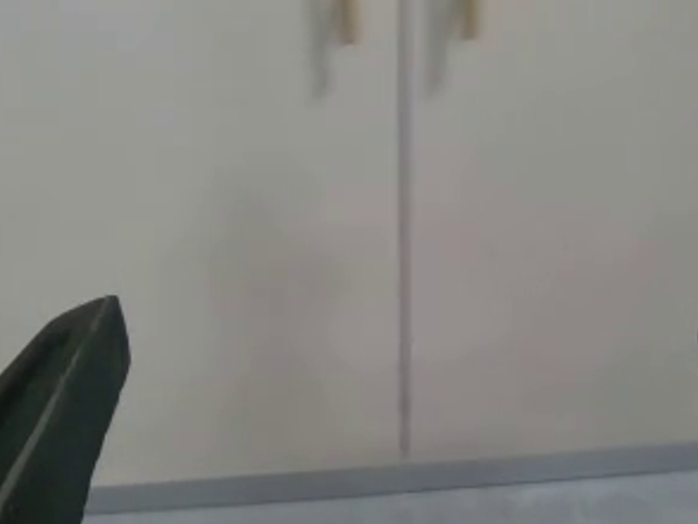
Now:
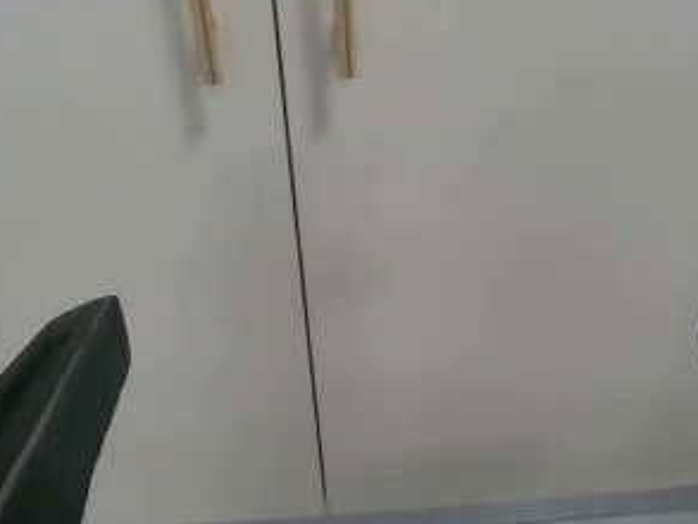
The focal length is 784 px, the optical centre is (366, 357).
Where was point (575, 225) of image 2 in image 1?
[657, 181]
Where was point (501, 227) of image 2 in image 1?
[590, 182]
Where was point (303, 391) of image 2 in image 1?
[395, 342]
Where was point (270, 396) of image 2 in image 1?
[363, 347]
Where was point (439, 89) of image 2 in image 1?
[545, 49]
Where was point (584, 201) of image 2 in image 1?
[668, 158]
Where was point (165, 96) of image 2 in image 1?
[298, 54]
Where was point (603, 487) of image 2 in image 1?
[665, 441]
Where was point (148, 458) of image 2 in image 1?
[244, 408]
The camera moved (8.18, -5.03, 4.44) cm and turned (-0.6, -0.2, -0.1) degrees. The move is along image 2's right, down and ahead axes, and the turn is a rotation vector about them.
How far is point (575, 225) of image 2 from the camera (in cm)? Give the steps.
In image 1: (657, 181)
Lens distortion: small
With the camera's turn undone = (657, 181) rotated by (0.6, 0.2, 0.1) degrees = (661, 173)
Shift in x = 661 - 575 = 86 px
Pixels from centre = 661 - 366 = 295 px
Depth = (focal length * move right - pixels from centre * move ahead) / shift = (784 * 8.18 - 295 * 4.44) / 86 = (6413.12 - 1309.8) / 86 = 5103.32 / 86 = 59.3 cm
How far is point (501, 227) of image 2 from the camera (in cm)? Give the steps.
In image 1: (590, 182)
Lens distortion: small
With the camera's turn undone = (590, 182) rotated by (0.6, 0.2, 0.1) degrees = (594, 174)
Shift in x = 594 - 501 = 93 px
Pixels from centre = 594 - 366 = 228 px
Depth = (focal length * move right - pixels from centre * move ahead) / shift = (784 * 8.18 - 228 * 4.44) / 93 = (6413.12 - 1012.32) / 93 = 5400.8 / 93 = 58.1 cm
